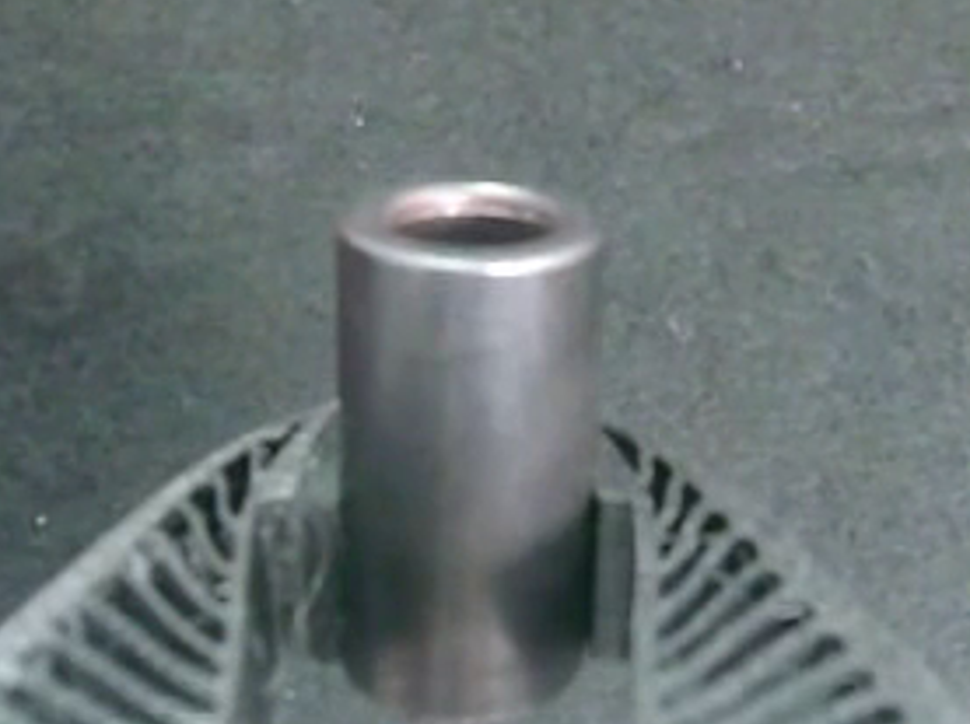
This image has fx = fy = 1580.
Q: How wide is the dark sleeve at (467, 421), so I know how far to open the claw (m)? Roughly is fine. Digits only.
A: 0.02
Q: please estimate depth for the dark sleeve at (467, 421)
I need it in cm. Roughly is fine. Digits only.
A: 11
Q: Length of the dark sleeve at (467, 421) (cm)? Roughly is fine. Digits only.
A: 4
